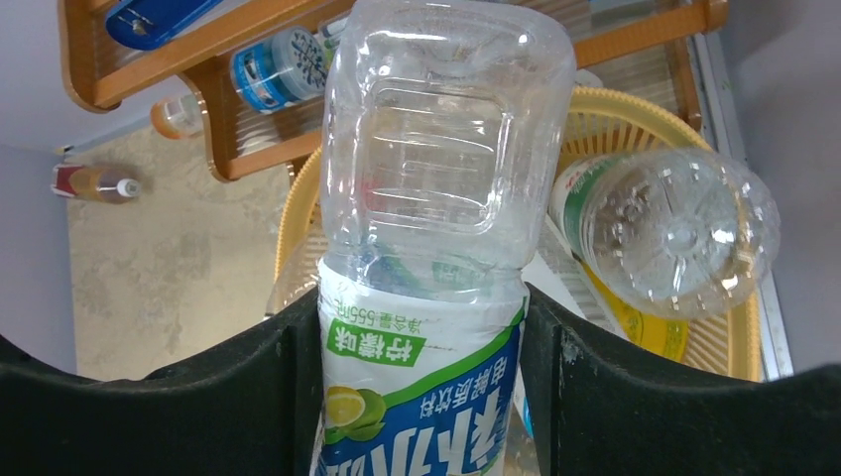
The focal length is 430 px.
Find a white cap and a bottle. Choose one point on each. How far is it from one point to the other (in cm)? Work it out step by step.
White cap: pixel (127, 185), depth: about 73.8 cm
Bottle: pixel (450, 79), depth: about 11.4 cm
Offset across the image: about 53.3 cm
Depth offset = 73.8 - 11.4 = 62.4 cm
Distance = sqrt(offset across the image^2 + depth offset^2) = sqrt(53.3^2 + 62.4^2) = 82.1 cm
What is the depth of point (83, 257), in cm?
83.9
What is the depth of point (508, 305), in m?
0.116
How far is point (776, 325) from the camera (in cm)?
44.1
